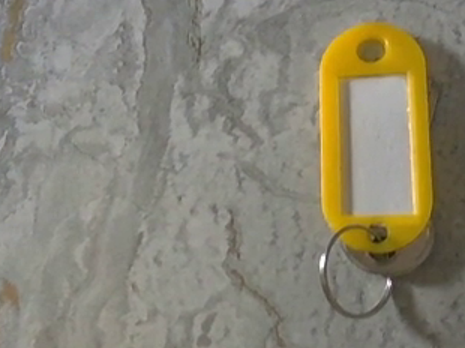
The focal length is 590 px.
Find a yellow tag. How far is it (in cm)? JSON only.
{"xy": [377, 162], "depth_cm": 12.0}
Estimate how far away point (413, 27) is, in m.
0.126
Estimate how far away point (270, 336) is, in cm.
11.8
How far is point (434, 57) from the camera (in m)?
0.125
